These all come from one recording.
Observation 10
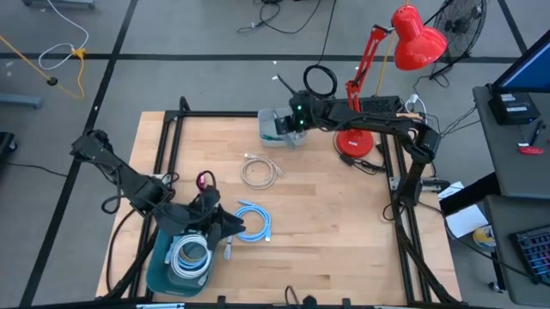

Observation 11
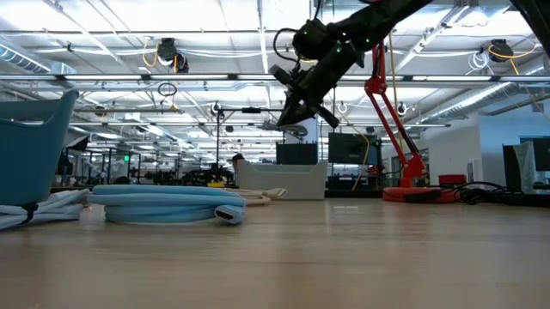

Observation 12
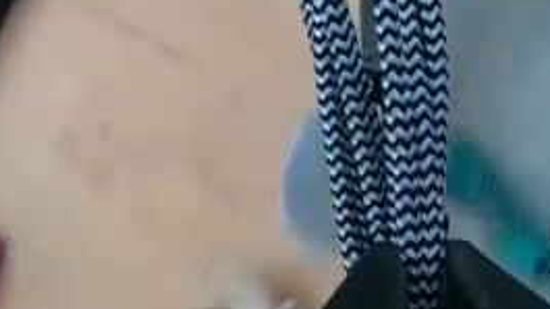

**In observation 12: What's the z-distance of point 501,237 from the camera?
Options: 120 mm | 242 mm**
242 mm

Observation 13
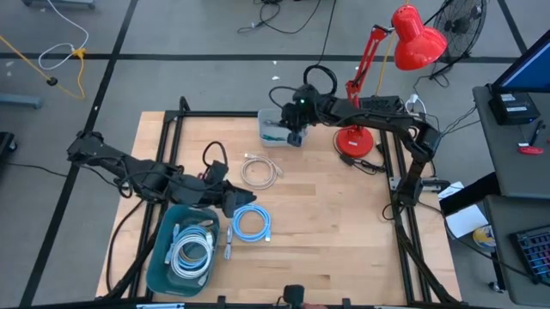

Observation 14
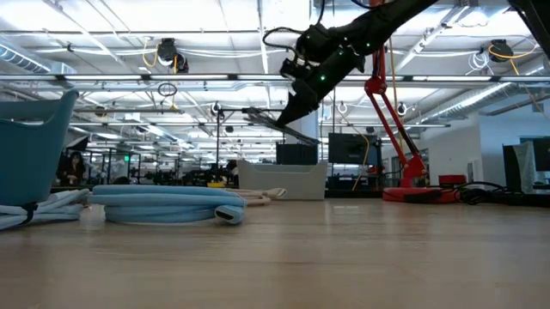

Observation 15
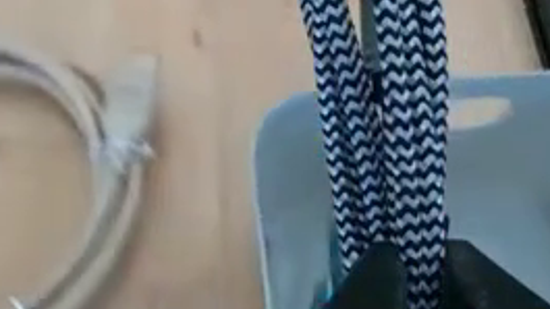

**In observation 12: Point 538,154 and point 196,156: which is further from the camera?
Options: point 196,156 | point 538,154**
point 196,156

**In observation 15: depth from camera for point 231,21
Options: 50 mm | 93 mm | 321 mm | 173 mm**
321 mm

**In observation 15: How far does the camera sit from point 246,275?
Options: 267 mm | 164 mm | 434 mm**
267 mm

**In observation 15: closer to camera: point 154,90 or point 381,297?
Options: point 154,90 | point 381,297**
point 381,297

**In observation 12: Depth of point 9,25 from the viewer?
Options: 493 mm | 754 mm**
493 mm

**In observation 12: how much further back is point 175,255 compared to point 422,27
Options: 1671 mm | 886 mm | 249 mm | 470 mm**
249 mm

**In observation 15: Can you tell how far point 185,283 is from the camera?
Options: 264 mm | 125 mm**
264 mm

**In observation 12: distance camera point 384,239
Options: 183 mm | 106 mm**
106 mm

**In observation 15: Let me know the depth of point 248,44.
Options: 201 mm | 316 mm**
316 mm

